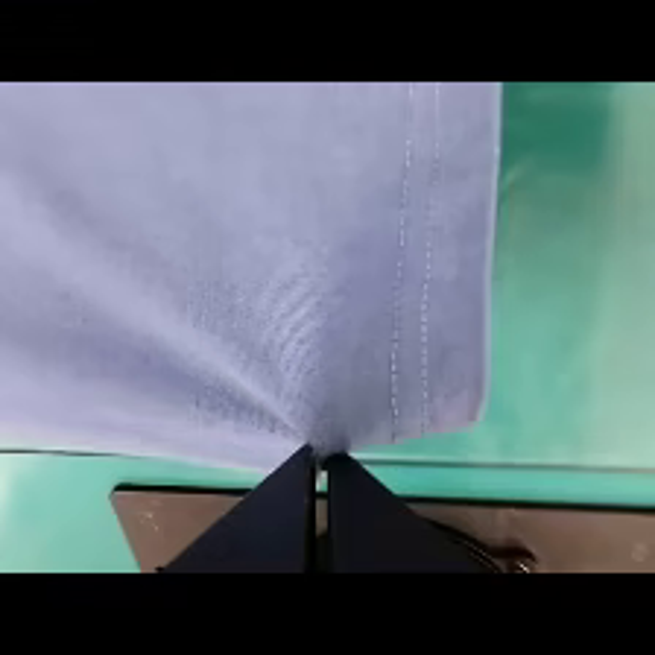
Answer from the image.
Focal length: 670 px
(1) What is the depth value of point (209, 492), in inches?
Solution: Maybe 11.4in.
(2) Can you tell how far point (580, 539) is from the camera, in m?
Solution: Approximately 0.265m.
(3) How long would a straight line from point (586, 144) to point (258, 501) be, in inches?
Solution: My estimate is 5.4in.
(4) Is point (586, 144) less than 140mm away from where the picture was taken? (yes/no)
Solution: no
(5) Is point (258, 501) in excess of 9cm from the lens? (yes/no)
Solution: yes
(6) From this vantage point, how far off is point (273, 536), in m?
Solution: 0.116m or so.
